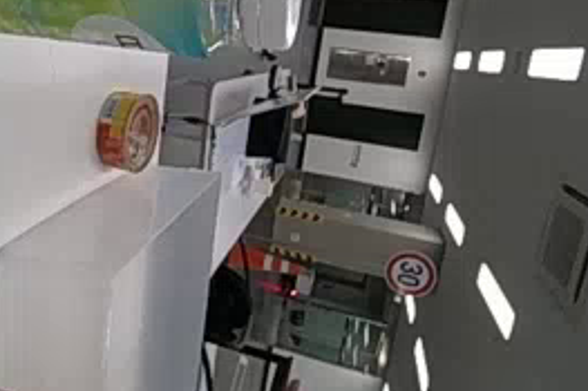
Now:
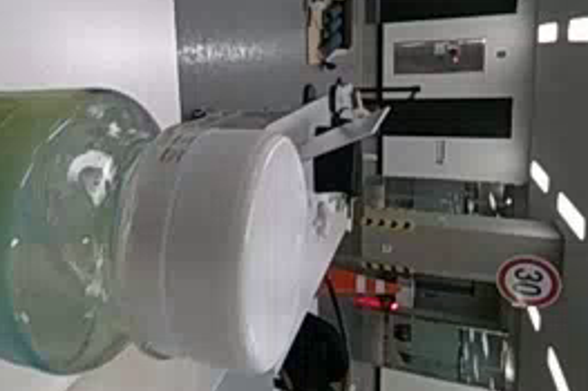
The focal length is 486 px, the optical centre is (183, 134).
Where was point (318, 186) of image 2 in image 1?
[249, 149]
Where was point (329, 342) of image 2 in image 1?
[237, 290]
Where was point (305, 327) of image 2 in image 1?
[218, 277]
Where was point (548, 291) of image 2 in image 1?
[425, 283]
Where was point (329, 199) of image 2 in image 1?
[256, 166]
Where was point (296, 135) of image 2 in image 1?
[238, 98]
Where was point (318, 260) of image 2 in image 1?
[239, 216]
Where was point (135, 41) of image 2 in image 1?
out of view
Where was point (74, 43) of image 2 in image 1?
out of view
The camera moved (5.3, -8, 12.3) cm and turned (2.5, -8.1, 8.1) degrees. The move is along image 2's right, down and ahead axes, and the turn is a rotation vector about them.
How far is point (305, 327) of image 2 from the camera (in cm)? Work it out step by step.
Same point in image 1: (218, 277)
Lens distortion: small
Corrected for the turn = (218, 277) rotated by (-2.5, 8.1, -8.1) degrees = (311, 292)
Parallax in y = 292 − 327 = -35 px
Pixels from centre = 292 − 134 = 158 px
Depth = (focal length × move down − pixels from centre × move ahead) / parallax = (486 × (-8) − 158 × 12.3) / (-35) = (-3888 − 1943.4) / (-35) = -5831.4 / (-35) = 166.6 cm
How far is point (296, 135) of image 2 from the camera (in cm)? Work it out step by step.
Same point in image 1: (238, 98)
Lens distortion: small
Corrected for the turn = (238, 98) rotated by (-2.5, 8.1, -8.1) degrees = (304, 106)
Parallax in y = 106 − 135 = -29 px
Pixels from centre = 106 − 134 = -28 px
Depth = (focal length × move down − pixels from centre × move ahead) / parallax = (486 × (-8) − (-28) × 12.3) / (-29) = (-3888 − (-344.4)) / (-29) = -3543.6 / (-29) = 122.2 cm
